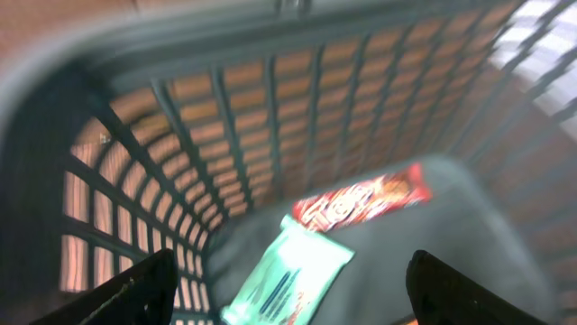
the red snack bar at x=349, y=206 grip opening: 4.7 cm
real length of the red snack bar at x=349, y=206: 17.4 cm
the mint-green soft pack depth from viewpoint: 32.4 cm
